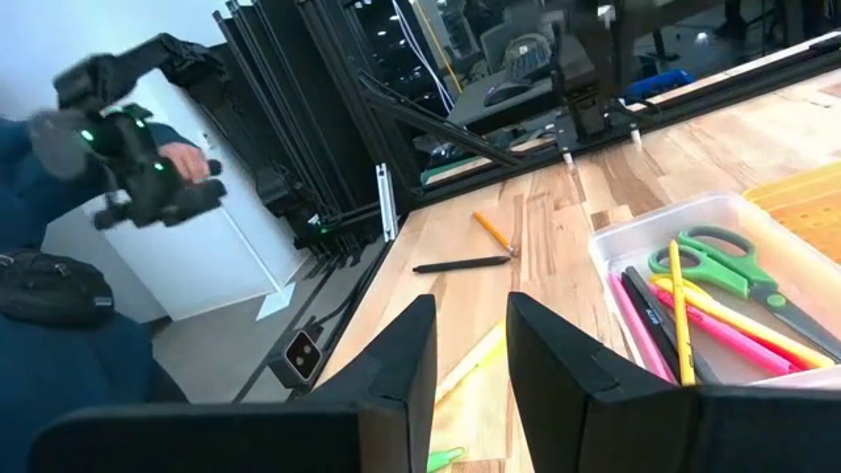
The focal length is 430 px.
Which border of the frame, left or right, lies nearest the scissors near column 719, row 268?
right
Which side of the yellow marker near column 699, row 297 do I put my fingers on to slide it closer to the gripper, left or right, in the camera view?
right
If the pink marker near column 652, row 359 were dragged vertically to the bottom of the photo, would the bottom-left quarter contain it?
no
